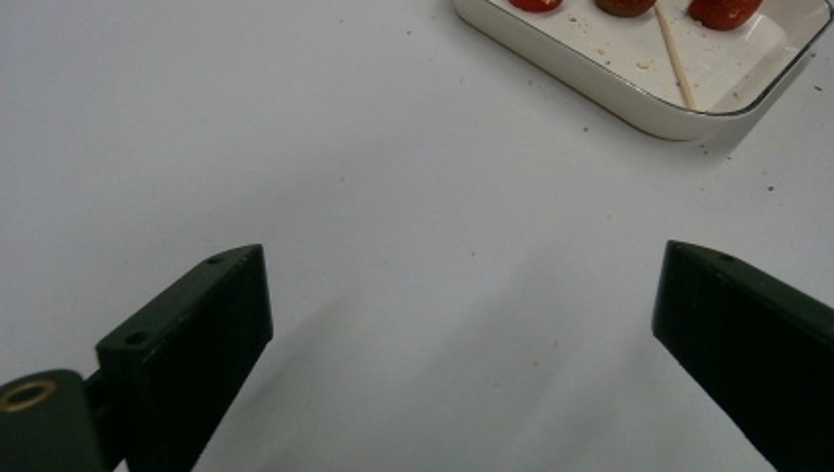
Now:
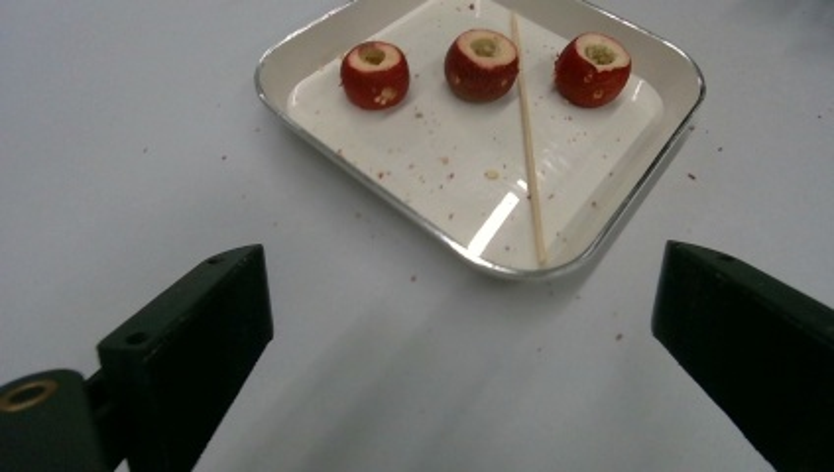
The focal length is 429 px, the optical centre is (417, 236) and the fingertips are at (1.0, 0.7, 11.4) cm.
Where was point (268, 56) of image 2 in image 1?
out of view
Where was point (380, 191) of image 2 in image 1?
[553, 62]
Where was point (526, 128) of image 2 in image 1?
[668, 37]
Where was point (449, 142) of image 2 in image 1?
[602, 40]
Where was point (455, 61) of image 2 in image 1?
out of view
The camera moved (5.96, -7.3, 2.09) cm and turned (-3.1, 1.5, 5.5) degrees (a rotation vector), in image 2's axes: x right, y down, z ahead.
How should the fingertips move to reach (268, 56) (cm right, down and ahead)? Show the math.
In image 1: out of view, so can't triangulate
Depth by eye ≈ 17.5 cm
Right of the camera = (x − centre x) × depth ÷ focal length = (268 − 417) × 17.5 ÷ 429 = -6.1 cm
Down from the camera = (y − centre y) × depth ÷ focal length = (56 − 236) × 17.5 ÷ 429 = -7.3 cm
Offset = (right, down, depth) − fingertips = (-6.1, -7.3, 17.5) − (1.0, 0.7, 11.4) = (-7.1, -8.0, 6.1) cm
Between the fingers? no
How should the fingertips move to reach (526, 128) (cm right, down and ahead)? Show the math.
In image 1: (668, 37)
Lens distortion: small
Corrected for the turn = (668, 37) rotated by (3.1, -1.5, -5.5) degrees = (639, -12)
Disparity in y = -12 − 128 = -140 px
Pixels from centre = -12 − 236 = -248 px
Depth = (focal length × move down − pixels from centre × move ahead) ÷ disparity = (429 × (-7.3) − (-248) × 2.09) ÷ (-140) = (-3131.7 − (-518.32)) ÷ (-140) = -2613.38 ÷ (-140) = 18.7 cm
Right of the camera = (x − centre x) × depth ÷ focal length = (526 − 417) × 18.7 ÷ 429 = 4.8 cm
Down from the camera = (y − centre y) × depth ÷ focal length = (128 − 236) × 18.7 ÷ 429 = -4.7 cm
Offset = (right, down, depth) − fingertips = (4.8, -4.7, 18.7) − (1.0, 0.7, 11.4) = (3.8, -5.4, 7.3) cm
Between the fingers? no
